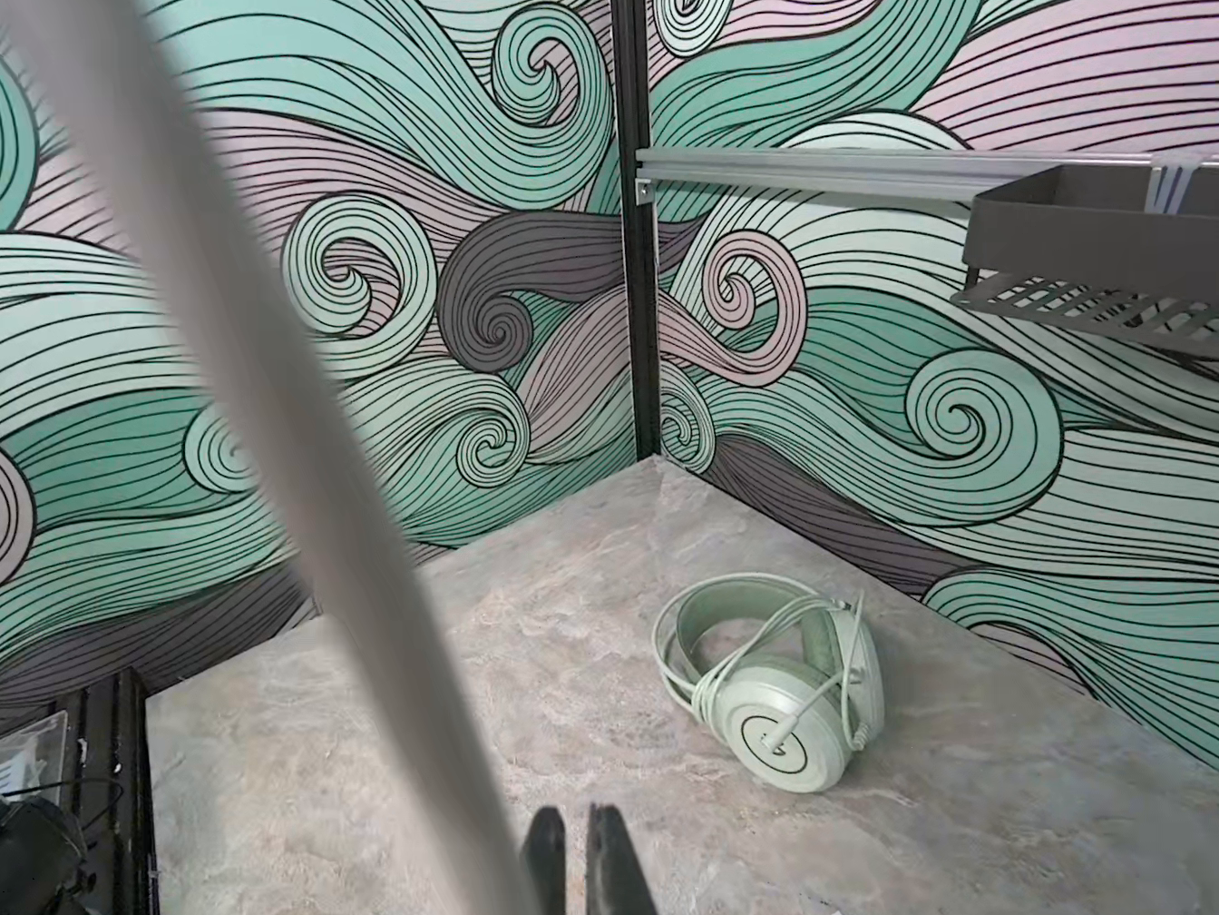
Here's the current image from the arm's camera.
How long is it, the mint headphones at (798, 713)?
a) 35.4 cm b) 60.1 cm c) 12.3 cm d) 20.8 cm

d)

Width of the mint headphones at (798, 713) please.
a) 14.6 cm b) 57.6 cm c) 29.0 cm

a)

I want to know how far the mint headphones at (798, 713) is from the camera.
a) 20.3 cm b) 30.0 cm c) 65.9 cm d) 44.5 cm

d)

